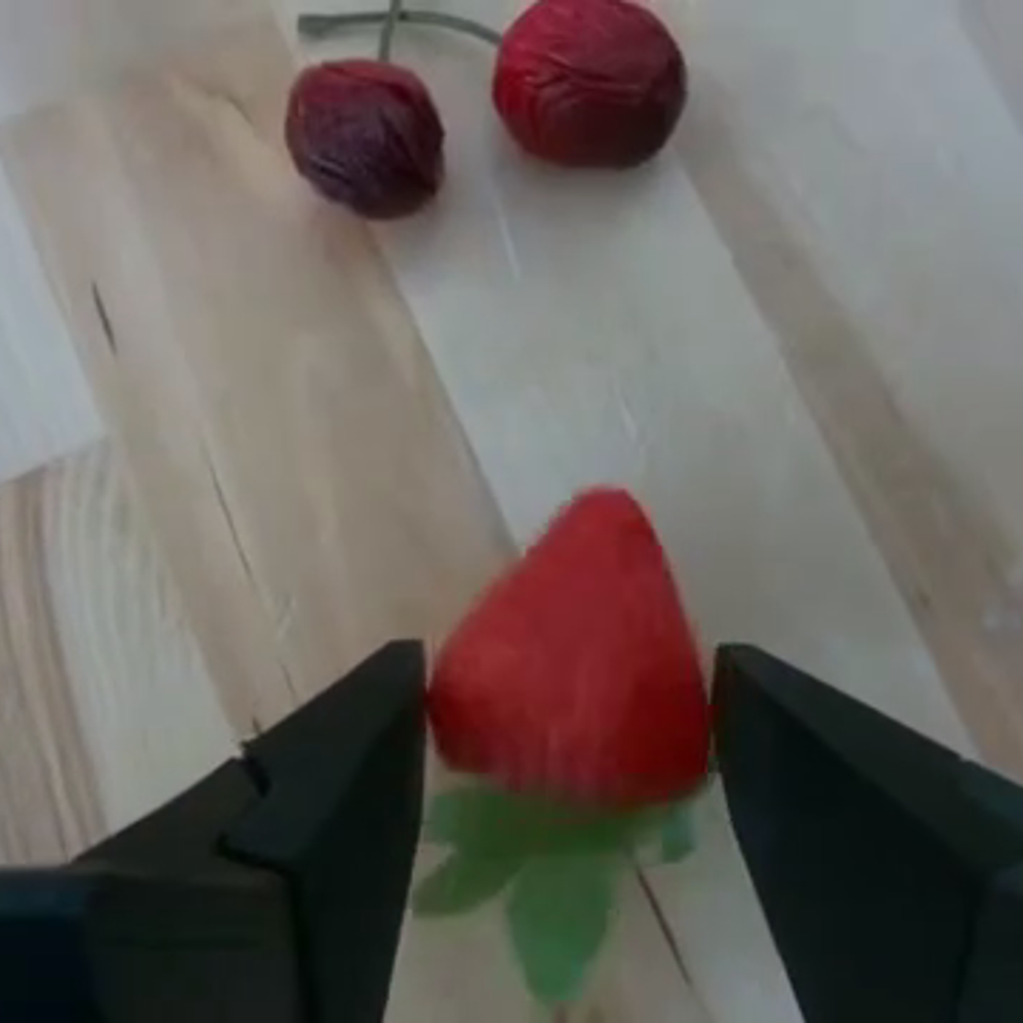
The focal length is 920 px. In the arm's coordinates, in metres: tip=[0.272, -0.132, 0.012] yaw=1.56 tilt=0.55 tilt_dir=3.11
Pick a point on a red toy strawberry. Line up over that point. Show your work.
Red toy strawberry: at (572, 677)
Where the gripper would land: (573, 681)
Gap right in the image ≈ -0.001 m
Gap up in the image ≈ 0.000 m
Image right, in the arm's axes = (cos(yaw), sin(yaw)) = (cos(1.56), sin(1.56)) = (0.011, 1.000)
Image up, in the arm's axes = (-sin(yaw), cos(yaw)) = (-1.000, 0.011)
Move = gap right × image right + gap up × image up = -0.001 × (0.011, 1.000) + 0.000 × (-1.000, 0.011) = (0.000, -0.001) m
Target = tip + move = (0.272, -0.132) + (0.000, -0.001) = (0.272, -0.133) m
Length of the move = √(0.000² + (-0.001)²) = 0.001 m
Already lined up (within 0.02 m)? 0.001 < 0.02, so yes
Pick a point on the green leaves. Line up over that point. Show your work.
Green leaves: at (552, 882)
Where the gripper would land: (573, 681)
Gap right in the image ≈ -0.002 m
Gap up in the image ≈ -0.025 m
Image right, in the arm's axes = (cos(yaw), sin(yaw)) = (cos(1.56), sin(1.56)) = (0.011, 1.000)
Image up, in the arm's axes = (-sin(yaw), cos(yaw)) = (-1.000, 0.011)
Move = gap right × image right + gap up × image up = -0.002 × (0.011, 1.000) + (-0.025) × (-1.000, 0.011) = (0.025, -0.002) m
Target = tip + move = (0.272, -0.132) + (0.025, -0.002) = (0.297, -0.134) m
Length of the move = √(0.025² + (-0.002)²) = 0.025 m
Already lined up (within 0.02 m)? 0.025 ≥ 0.02, so no
